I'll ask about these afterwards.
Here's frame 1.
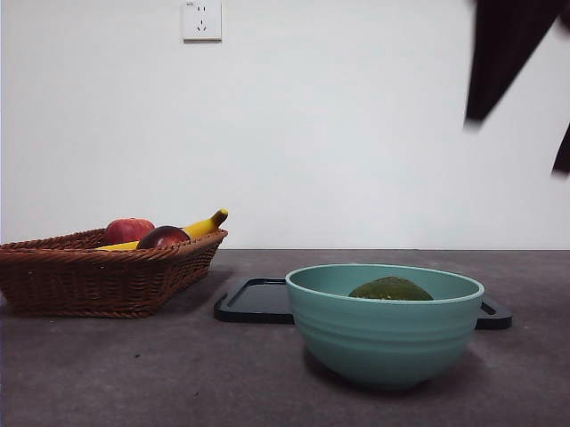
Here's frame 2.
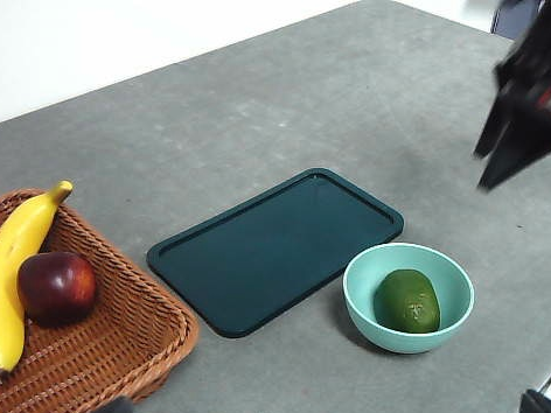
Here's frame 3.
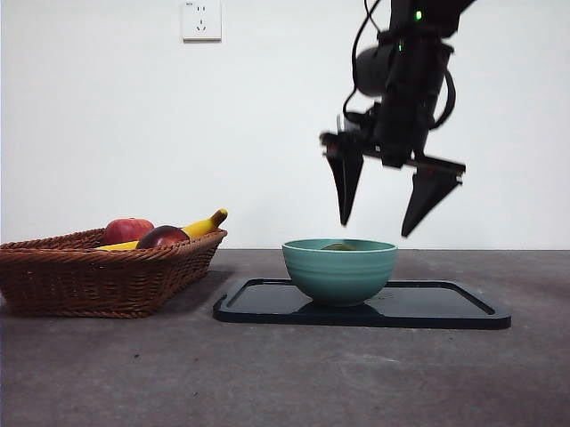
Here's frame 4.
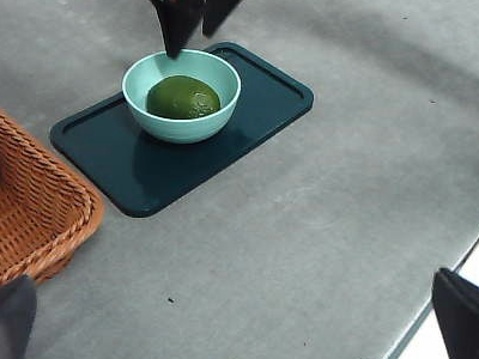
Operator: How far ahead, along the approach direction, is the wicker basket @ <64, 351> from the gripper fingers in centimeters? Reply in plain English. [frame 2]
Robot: 31.9 centimetres forward.
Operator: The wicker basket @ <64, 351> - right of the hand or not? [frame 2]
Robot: No.
